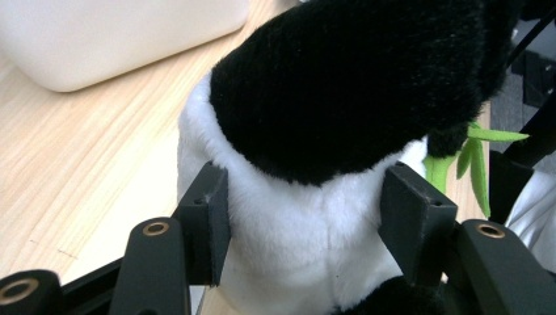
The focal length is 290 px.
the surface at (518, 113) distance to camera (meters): 1.099
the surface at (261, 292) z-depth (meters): 0.102
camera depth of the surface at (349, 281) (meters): 0.096
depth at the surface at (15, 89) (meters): 0.303
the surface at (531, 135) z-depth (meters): 0.472
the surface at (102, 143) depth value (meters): 0.277
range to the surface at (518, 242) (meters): 0.061
